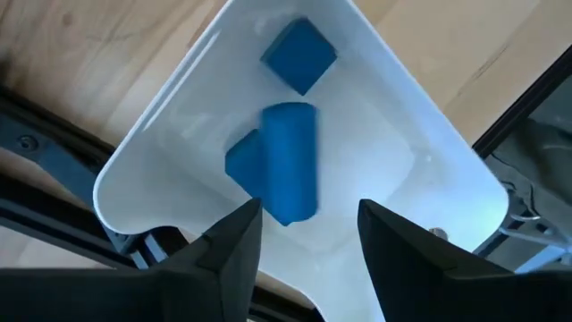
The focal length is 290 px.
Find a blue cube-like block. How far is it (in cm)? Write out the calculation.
Location: (299, 55)
Endpoints: (280, 76), (320, 33)
Apparent span = √((320 − 280)² + (76 − 33)²) = 59 px
Actual span ≈ 3.4 cm
Distance from the camera = focal length × actual span ÷ apparent span = 290 × 3.4 ÷ 59 = 16.7 cm
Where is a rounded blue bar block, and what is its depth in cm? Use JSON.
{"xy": [290, 170], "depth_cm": 18.2}
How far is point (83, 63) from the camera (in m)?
0.172
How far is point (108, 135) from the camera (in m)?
0.191
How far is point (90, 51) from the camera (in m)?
0.170
